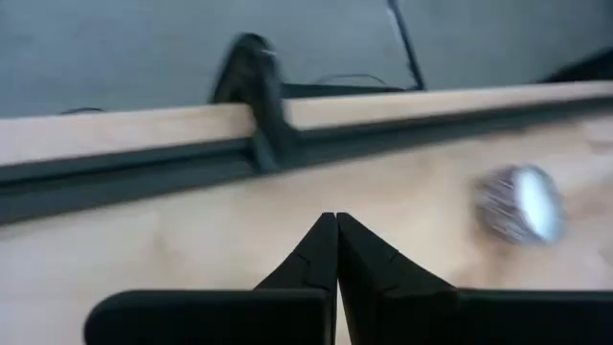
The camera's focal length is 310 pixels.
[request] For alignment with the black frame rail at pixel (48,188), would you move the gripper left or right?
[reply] left
